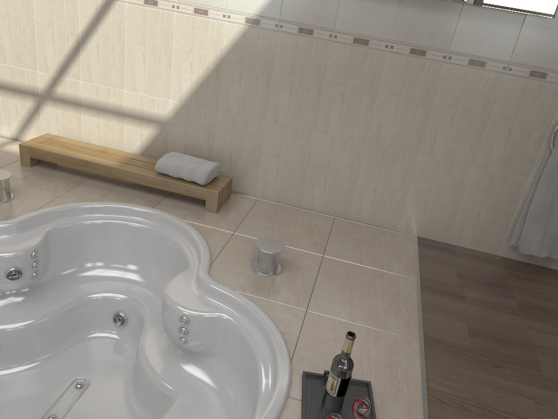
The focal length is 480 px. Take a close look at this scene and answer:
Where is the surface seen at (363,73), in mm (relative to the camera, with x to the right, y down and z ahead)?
(459, -742, 2636)

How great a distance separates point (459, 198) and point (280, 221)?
3.42 feet

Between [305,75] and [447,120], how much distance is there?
0.82 meters

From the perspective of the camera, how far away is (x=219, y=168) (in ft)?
9.53

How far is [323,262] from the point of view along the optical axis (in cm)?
250

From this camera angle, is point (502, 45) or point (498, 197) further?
point (498, 197)

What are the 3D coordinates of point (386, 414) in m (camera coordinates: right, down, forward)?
(0.37, 0.70, 1.66)

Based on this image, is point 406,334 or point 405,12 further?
point 405,12

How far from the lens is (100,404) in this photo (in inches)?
89.7

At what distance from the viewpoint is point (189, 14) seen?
2.72 metres

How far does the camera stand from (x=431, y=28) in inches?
97.4

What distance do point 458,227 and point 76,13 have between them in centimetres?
259

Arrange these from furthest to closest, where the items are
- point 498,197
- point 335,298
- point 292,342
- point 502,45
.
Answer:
point 498,197 > point 502,45 > point 335,298 > point 292,342

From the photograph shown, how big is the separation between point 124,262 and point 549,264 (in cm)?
246

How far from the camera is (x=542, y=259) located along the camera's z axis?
2.82 m

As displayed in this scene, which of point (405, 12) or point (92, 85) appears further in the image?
point (92, 85)

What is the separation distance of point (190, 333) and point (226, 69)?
1.52 m

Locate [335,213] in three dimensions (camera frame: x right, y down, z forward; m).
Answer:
(0.35, 0.03, 3.00)

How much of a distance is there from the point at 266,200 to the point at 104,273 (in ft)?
3.46

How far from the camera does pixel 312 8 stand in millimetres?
2565

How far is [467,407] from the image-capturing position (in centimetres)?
175

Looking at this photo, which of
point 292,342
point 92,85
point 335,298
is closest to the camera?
point 292,342

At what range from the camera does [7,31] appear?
3024 mm
